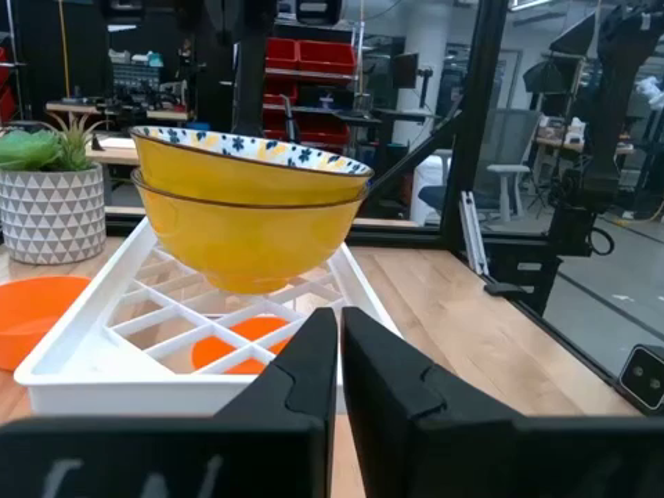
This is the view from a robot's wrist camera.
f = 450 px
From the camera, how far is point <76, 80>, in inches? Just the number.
178.5
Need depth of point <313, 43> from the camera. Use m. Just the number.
4.546
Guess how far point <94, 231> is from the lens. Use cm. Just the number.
61.8
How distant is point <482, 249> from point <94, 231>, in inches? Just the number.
23.7
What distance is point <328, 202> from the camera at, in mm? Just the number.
189
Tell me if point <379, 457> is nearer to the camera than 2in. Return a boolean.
false
